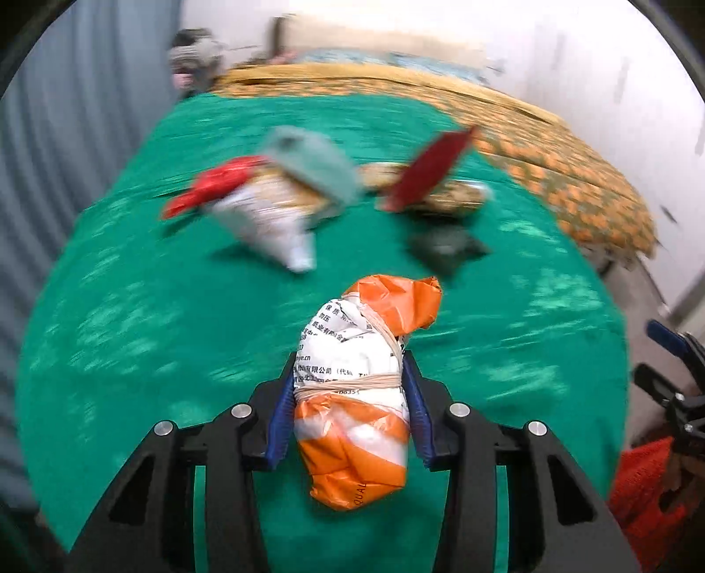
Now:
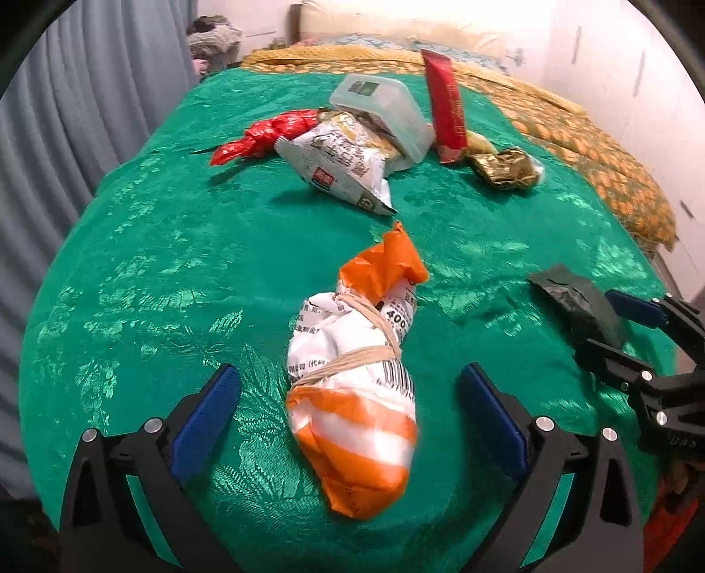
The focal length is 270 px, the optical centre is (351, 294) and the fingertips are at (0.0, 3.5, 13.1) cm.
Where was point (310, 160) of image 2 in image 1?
[233, 222]
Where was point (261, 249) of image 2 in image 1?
[195, 307]
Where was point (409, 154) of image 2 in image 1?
[340, 201]
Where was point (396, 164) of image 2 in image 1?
[325, 212]
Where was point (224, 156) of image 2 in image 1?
[173, 211]
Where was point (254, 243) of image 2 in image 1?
[191, 301]
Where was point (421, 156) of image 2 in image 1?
[356, 199]
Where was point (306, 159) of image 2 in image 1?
[230, 221]
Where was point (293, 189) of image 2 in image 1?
[231, 243]
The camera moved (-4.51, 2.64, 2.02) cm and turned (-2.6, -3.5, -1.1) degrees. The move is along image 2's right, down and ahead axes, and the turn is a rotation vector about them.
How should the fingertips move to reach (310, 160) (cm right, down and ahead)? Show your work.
Match in image 1: (233, 222)
Lens distortion: too large to triangulate
Depth by eye: about 16.4 cm
Right of the camera: about -2.8 cm
Down from the camera: about -9.0 cm
From the fingertips = (right, down, depth) - fingertips = (-2.8, -9.0, 16.4) - (0.0, 3.5, 13.1) = (-2.8, -12.5, 3.3) cm
Would the fingertips close on that exact spot? no
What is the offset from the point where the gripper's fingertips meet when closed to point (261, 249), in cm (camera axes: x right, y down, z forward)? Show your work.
Match in image 1: (195, 307)
Lens distortion: too large to triangulate
Depth by eye: about 15.4 cm
Right of the camera: about -5.4 cm
Down from the camera: about -2.7 cm
From the fingertips = (right, down, depth) - fingertips = (-5.4, -2.7, 15.4) - (0.0, 3.5, 13.1) = (-5.4, -6.2, 2.3) cm
Would the fingertips close on that exact spot? no
